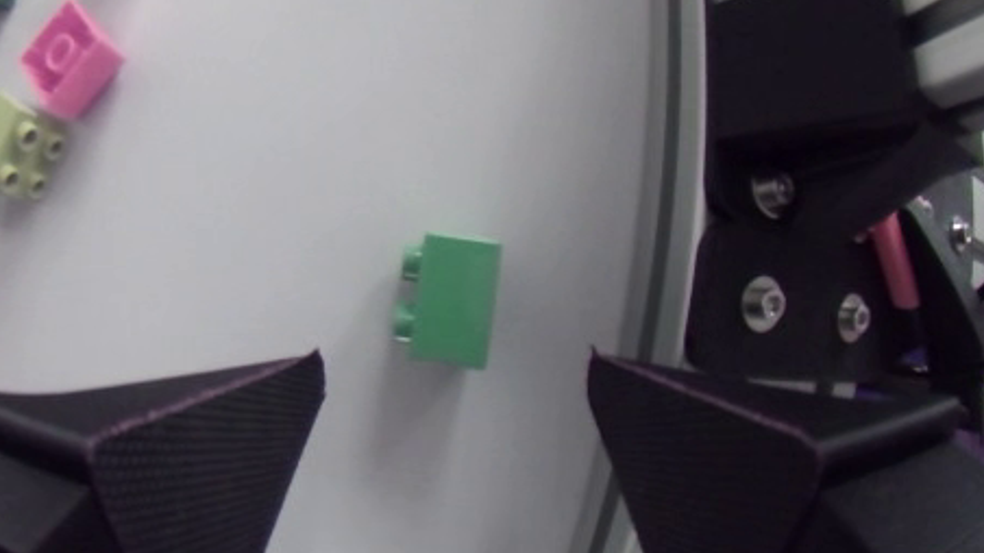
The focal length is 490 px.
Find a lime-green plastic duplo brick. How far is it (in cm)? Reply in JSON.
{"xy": [443, 321], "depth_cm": 11.6}
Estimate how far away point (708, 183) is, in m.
0.112
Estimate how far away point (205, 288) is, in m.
0.143
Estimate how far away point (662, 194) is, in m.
0.138
